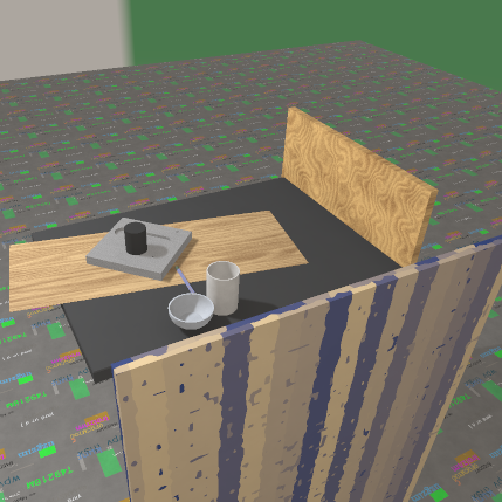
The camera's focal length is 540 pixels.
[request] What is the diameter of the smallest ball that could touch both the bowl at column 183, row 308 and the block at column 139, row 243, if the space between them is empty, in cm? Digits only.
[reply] 10.4
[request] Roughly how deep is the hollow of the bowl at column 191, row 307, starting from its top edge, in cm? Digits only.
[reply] 3.3
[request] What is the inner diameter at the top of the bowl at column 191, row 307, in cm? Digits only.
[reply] 8.2
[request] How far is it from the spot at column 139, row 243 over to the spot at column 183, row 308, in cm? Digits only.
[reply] 20.2
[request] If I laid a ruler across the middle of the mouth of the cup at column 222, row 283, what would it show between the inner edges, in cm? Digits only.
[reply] 6.0
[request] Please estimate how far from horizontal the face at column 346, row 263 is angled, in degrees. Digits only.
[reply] 0
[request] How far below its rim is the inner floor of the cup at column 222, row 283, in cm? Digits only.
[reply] 8.1
